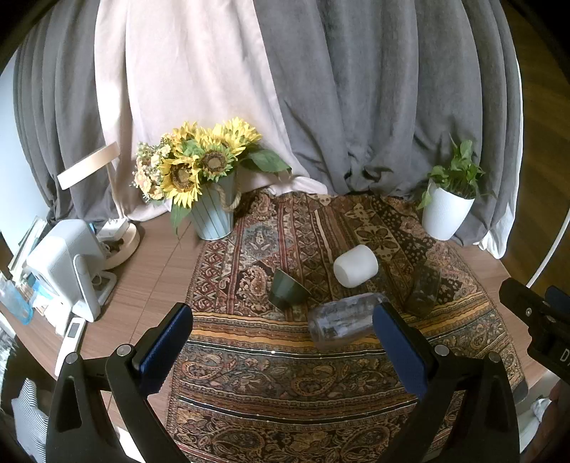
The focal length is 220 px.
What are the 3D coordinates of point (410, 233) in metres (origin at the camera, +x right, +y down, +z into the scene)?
(0.345, -0.021, 0.519)

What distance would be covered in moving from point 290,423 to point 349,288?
264mm

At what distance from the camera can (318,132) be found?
472mm

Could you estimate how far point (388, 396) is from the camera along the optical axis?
9.18 inches

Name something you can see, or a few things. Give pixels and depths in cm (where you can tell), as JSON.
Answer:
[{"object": "patterned cloth", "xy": [285, 374], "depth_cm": 27.9}, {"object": "white plant pot", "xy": [445, 214], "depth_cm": 43.4}, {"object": "dark green cup", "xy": [287, 289], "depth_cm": 34.0}, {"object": "clear plastic cup", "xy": [342, 321]}, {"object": "sunflower bucket", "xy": [214, 210], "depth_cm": 46.0}, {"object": "white cup", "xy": [355, 265], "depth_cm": 36.9}]

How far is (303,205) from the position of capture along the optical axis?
630 millimetres

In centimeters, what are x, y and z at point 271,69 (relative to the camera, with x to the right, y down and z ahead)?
(-2.8, -43.3, 42.7)

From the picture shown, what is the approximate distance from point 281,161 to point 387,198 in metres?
0.342

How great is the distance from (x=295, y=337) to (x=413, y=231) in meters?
0.428

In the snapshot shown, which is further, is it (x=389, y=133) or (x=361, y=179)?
(x=361, y=179)

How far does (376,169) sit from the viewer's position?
1.699 feet

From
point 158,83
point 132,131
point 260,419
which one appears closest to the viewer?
point 260,419

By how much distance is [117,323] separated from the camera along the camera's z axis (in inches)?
13.04

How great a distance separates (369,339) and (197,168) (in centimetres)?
39.7

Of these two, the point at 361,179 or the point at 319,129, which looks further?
the point at 361,179

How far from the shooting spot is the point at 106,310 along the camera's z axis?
35.1 cm

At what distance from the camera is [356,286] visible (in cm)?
40.0

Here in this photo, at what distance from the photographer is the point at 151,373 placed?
61 mm
